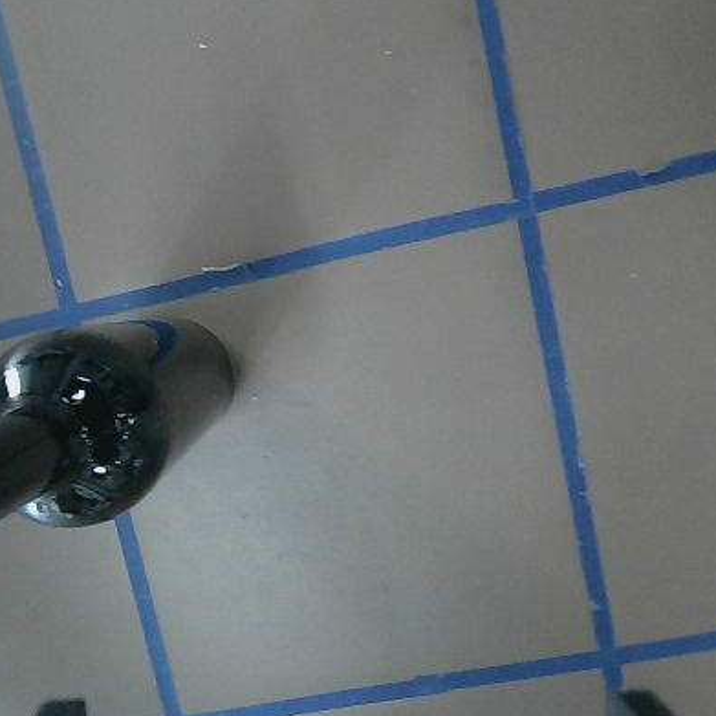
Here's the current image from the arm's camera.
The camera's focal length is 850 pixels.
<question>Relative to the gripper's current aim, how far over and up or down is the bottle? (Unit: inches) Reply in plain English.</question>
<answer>The end effector points straight at the bottle after shifting 3.1 in to the left and 1.6 in up.</answer>
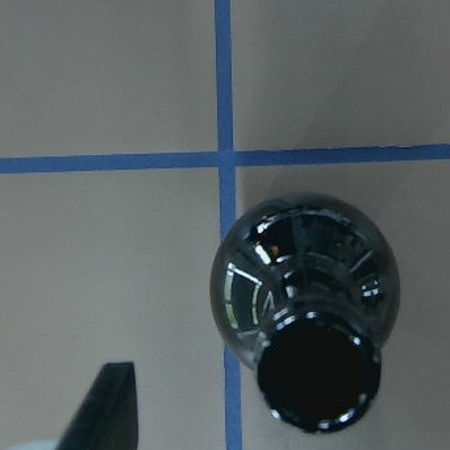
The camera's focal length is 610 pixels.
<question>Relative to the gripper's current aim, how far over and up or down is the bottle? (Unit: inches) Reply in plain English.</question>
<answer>The end effector points straight at the bottle after shifting 0.5 in to the left and 0.9 in up.</answer>
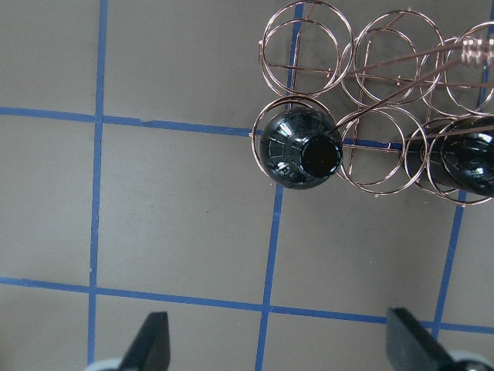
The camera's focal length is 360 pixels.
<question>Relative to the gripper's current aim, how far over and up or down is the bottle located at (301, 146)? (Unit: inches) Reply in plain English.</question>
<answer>The end effector points straight at the bottle located at (301, 146) after shifting 0.8 in to the right and 3.0 in up.</answer>
